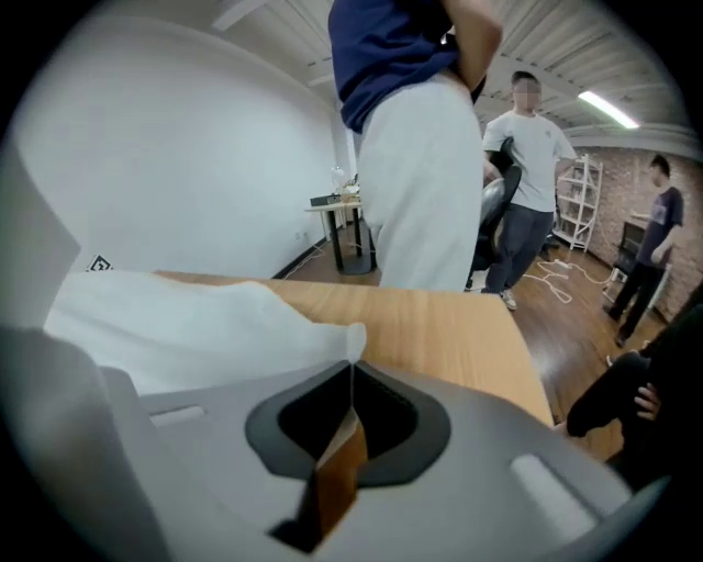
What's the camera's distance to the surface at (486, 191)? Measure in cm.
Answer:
It's roughly 62.3 centimeters from the lens.
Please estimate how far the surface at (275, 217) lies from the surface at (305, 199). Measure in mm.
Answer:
Around 756 millimeters.
